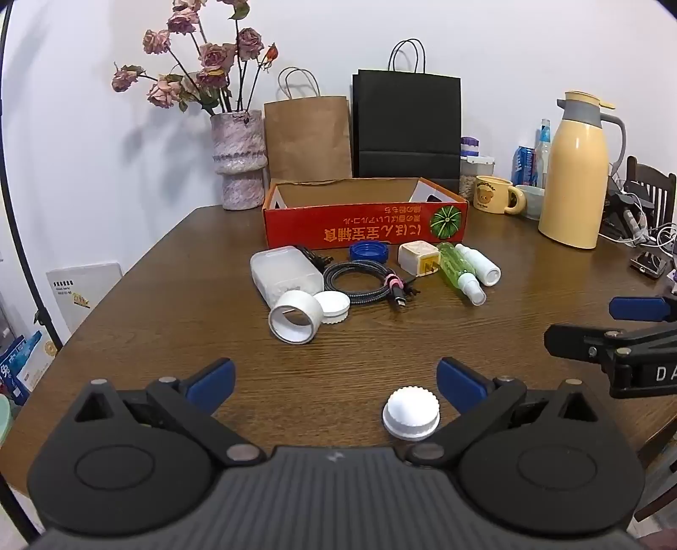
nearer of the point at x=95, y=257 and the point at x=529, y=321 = the point at x=529, y=321
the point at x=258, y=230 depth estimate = 0.591 m
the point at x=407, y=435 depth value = 0.193 m
